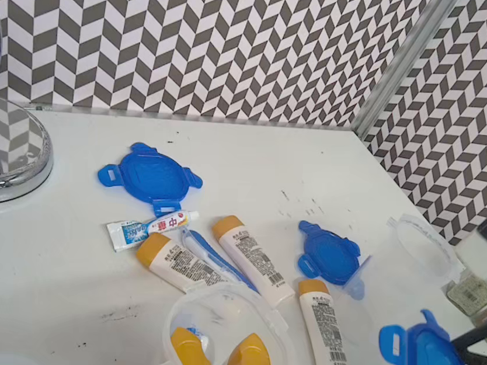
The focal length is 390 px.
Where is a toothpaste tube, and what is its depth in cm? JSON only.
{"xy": [127, 232], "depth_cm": 41.7}
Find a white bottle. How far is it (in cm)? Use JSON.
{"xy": [251, 261], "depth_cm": 45.4}
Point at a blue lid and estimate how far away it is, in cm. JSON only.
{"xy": [150, 176], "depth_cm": 48.6}
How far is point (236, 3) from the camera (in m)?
0.56
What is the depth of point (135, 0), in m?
0.49
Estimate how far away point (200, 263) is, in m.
0.41
